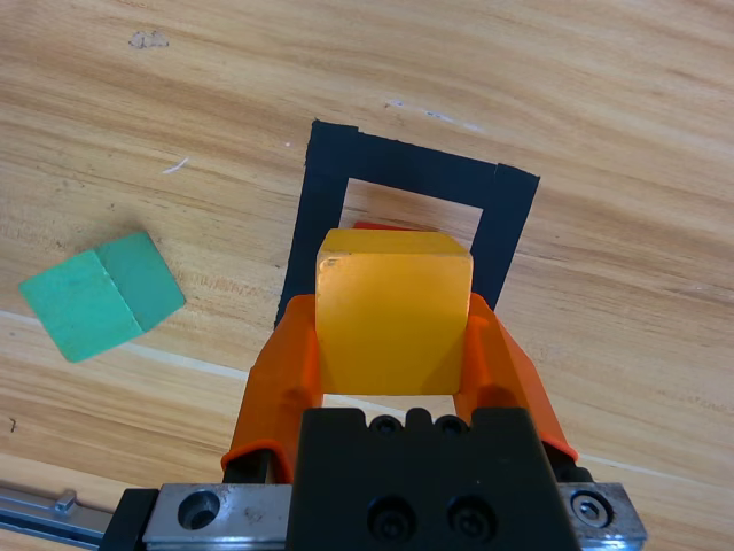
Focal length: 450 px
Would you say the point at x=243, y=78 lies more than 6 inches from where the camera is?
yes
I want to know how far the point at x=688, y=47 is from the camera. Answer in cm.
~17.9 centimetres
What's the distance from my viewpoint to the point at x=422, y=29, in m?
~0.183 metres
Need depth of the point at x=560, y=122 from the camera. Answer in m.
~0.190 metres
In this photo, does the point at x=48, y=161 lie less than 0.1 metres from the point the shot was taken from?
no
